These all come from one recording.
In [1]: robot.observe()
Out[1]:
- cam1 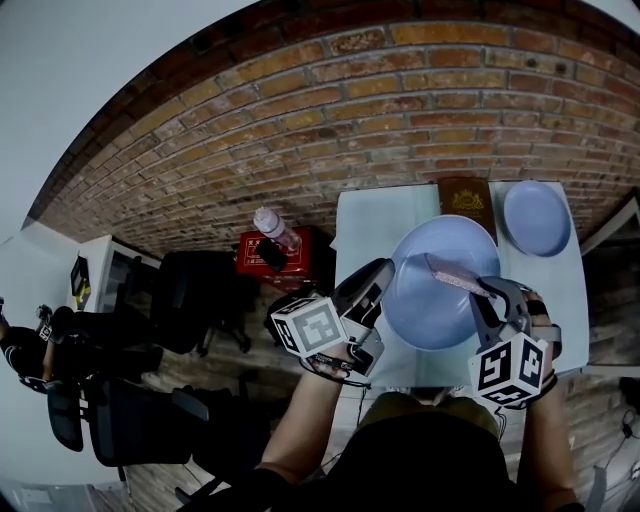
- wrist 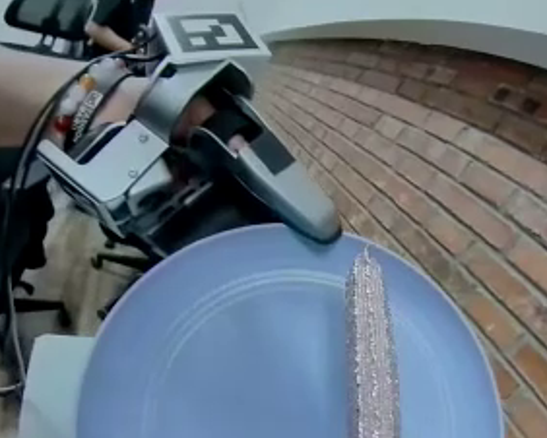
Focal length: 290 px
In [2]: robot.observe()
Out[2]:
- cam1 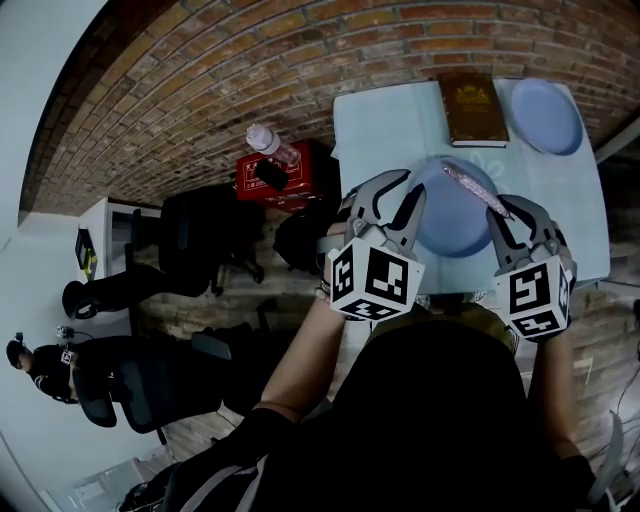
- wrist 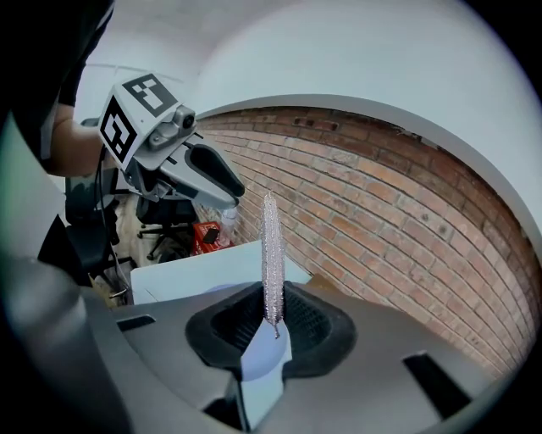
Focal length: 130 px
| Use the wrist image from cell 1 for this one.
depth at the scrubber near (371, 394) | 8.9 cm. |
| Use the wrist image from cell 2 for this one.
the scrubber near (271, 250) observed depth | 11.0 cm. |
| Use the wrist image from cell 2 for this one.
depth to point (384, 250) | 35.9 cm. |
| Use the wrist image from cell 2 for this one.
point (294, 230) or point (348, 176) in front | Point (348, 176). |
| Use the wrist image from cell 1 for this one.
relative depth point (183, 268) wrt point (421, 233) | -38.0 cm. |
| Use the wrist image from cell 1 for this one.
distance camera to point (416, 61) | 75.4 cm. |
